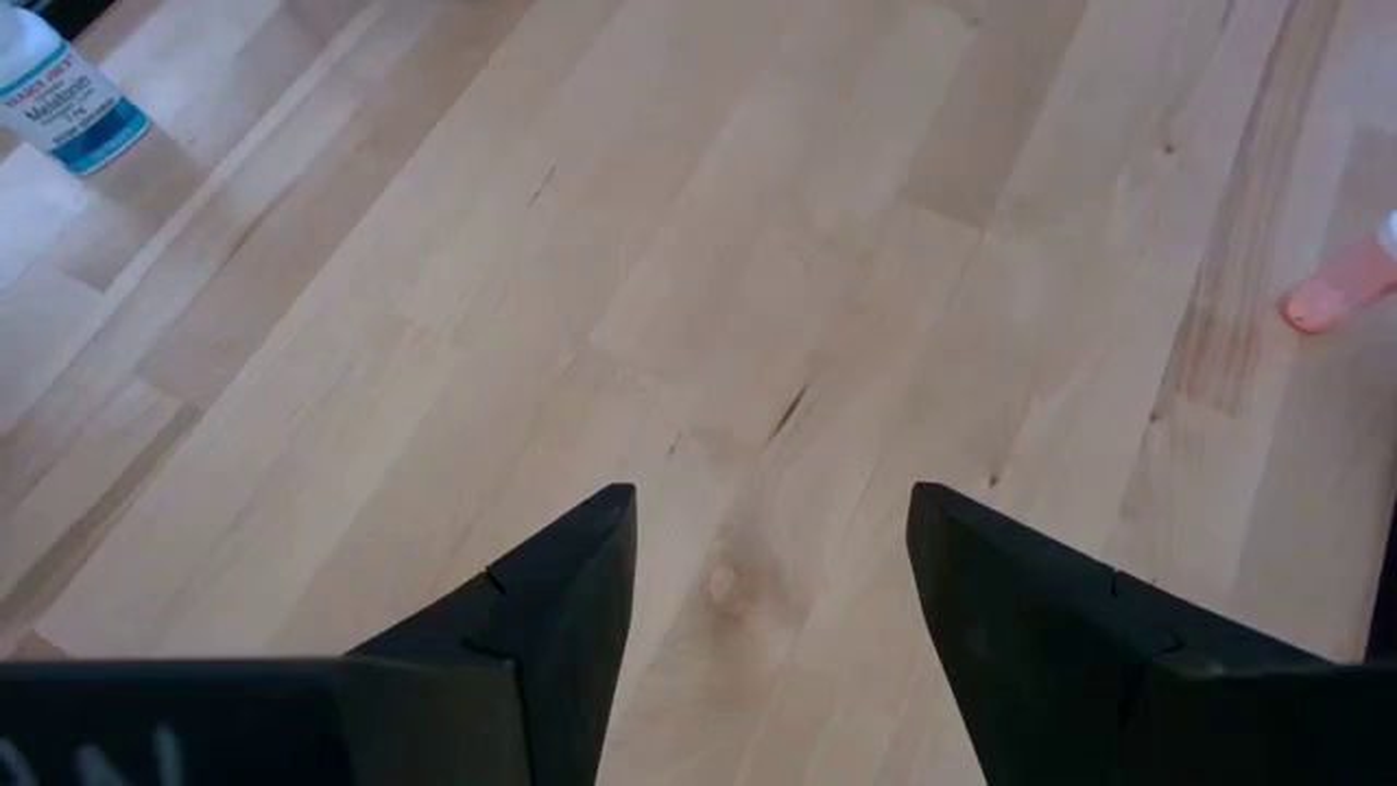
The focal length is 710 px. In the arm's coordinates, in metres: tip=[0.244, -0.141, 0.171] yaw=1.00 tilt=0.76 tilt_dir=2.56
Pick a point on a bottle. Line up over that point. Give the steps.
Bottle: pixel (66, 108)
Where the gripper would land: (729, 635)
Offset right in the image ≈ -0.333 m
Offset up in the image ≈ 0.250 m
Image right, in the arm's axes = (cos(yaw), sin(yaw)) = (cos(1.00), sin(1.00)) = (0.540, 0.841)
Image up, in the arm's axes = (-sin(yaw), cos(yaw)) = (-0.841, 0.540)
Move = offset right × image right + offset up × image up = -0.333 × (0.540, 0.841) + 0.250 × (-0.841, 0.540) = (-0.390, -0.145) m
New position = tip + move = (0.244, -0.141) + (-0.390, -0.145) = (-0.146, -0.286) m
Distance to move = √((-0.390)² + (-0.145)²) = 0.416 m
Lined up before the move (within 0.02 m)? 0.416 ≥ 0.02, so no
